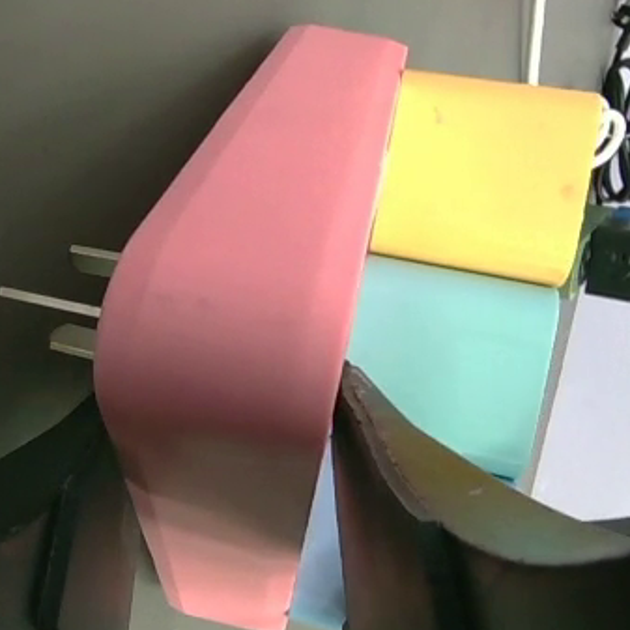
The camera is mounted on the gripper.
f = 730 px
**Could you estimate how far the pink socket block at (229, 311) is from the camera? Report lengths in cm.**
roughly 9.8 centimeters

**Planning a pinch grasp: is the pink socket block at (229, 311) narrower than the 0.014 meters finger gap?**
no

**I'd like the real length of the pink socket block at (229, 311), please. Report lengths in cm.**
roughly 13.5 centimeters

